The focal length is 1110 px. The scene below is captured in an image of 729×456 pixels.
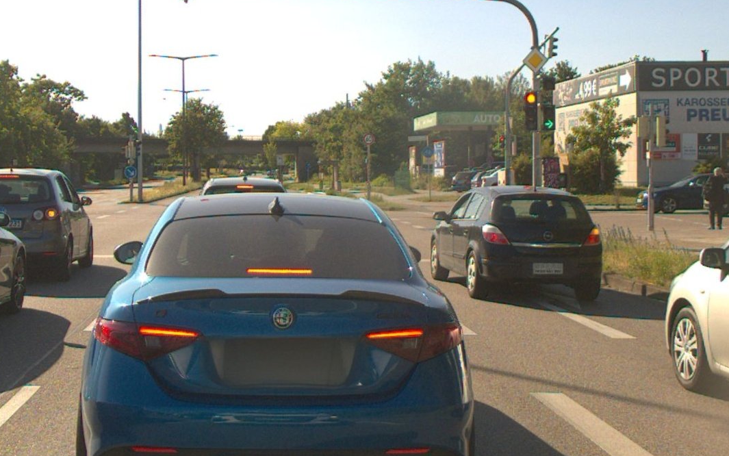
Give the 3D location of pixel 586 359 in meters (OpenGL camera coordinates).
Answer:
(1.95, -1.10, -9.99)

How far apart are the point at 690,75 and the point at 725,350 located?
167 feet

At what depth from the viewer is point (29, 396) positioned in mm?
7540

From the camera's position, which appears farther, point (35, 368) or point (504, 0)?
point (504, 0)

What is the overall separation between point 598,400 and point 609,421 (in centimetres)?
73

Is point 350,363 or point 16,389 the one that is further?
point 16,389

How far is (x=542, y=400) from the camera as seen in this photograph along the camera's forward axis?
26.1 feet

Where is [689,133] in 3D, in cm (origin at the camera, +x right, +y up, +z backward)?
(1630, 458, -5696)

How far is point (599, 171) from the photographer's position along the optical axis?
5552cm

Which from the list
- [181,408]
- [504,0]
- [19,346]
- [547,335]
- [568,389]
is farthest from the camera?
[504,0]

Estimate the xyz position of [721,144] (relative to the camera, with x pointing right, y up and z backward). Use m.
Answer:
(17.92, 4.04, -57.09)

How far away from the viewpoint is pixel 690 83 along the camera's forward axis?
186 feet

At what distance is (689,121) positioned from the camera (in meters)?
56.9

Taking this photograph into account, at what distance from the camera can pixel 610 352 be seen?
1030 cm

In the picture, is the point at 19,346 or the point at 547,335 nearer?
the point at 19,346

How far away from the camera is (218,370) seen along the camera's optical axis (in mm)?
4558

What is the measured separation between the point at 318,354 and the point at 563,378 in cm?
465

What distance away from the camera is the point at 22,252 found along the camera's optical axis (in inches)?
483

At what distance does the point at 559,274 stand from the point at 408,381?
32.6 ft

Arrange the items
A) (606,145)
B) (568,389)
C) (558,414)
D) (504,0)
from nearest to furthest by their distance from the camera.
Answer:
(558,414), (568,389), (504,0), (606,145)

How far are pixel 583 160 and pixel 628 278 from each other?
40.0 meters

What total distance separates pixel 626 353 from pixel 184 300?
258 inches

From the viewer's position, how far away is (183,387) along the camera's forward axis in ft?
15.0
